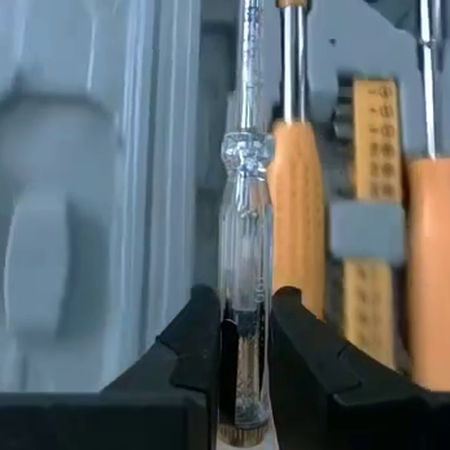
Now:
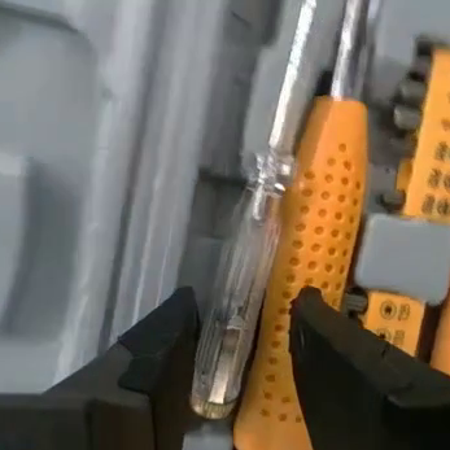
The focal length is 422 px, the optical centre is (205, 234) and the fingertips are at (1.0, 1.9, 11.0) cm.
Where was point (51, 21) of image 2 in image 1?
[73, 100]
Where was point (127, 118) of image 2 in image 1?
[138, 154]
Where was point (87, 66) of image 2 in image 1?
[102, 128]
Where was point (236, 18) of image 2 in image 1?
[207, 83]
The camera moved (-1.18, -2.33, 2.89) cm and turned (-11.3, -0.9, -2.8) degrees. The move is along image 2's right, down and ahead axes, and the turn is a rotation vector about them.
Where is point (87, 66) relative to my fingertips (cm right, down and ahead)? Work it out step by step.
In image 1: (102, 128)
Lens distortion: small
With the camera's turn undone = (102, 128) rotated by (11.3, 0.9, 2.8) degrees = (109, 29)
Disparity in y = 29 − 66 = -37 px
Pixels from centre = 29 − 234 = -205 px
Depth = (focal length × move down − pixels from centre × move ahead) / disparity = (422 × (-2.33) − (-205) × 2.89) / (-37) = (-983.26 − (-592.45)) / (-37) = -390.81 / (-37) = 10.6 cm
Right of the camera = (x − centre x) × depth / focal length = (87 − 205) × 10.6 / 422 = -3.0 cm
Down from the camera = (y − centre y) × depth / focal length = (66 − 234) × 10.6 / 422 = -4.2 cm
Offset = (right, down, depth) − fingertips = (-3.0, -4.2, 10.6) − (1.0, 1.9, 11.0) = (-4.0, -6.1, -0.4) cm
Between the fingers? no
